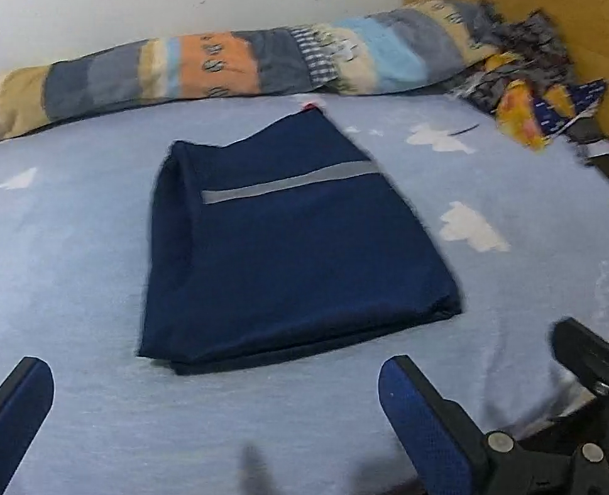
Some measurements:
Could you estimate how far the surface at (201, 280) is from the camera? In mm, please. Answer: Its depth is about 284 mm.
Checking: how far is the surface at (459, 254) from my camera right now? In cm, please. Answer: Maybe 39 cm.
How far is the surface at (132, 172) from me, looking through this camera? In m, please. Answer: 0.50 m or so.
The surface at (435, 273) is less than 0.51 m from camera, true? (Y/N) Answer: Y
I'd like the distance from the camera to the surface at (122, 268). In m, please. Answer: 0.34 m or so.
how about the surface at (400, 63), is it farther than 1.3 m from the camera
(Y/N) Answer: N
